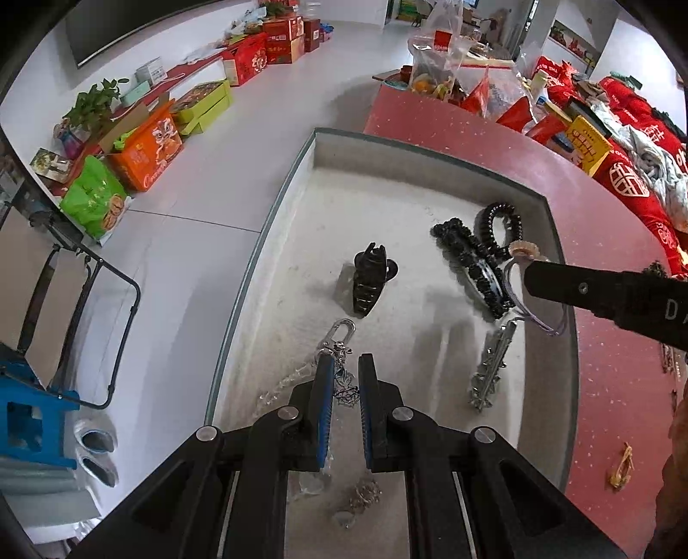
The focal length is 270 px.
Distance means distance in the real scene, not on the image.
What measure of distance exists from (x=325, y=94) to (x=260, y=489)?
5.661 ft

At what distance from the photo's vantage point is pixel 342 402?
0.14 m

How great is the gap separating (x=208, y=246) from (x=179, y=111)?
84.5 centimetres

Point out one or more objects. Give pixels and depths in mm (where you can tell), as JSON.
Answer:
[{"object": "yellow hair band", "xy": [621, 467]}, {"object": "silver chain", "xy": [346, 385]}, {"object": "black coil hair tie", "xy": [499, 228]}, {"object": "silver spiked clip", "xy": [492, 366], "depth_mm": 145}, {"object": "white tray", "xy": [430, 155], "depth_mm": 180}, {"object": "clear chain", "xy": [340, 333]}]

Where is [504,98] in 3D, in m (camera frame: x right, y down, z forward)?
(0.458, -0.568, 0.510)

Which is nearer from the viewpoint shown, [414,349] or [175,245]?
[414,349]

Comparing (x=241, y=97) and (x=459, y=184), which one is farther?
(x=241, y=97)

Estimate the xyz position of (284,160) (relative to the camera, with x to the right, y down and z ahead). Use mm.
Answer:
(-258, -556, 981)

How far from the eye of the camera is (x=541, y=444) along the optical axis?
0.12m

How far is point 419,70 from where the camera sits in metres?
0.49

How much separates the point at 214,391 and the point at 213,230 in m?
0.87

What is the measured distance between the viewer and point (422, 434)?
0.221ft

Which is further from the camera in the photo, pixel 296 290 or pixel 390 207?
pixel 390 207

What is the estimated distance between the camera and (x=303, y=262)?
0.17 m

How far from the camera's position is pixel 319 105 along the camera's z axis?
3.894 feet

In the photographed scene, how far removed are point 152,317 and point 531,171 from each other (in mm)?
993

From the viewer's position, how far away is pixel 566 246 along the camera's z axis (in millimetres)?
204

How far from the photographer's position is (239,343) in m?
0.13
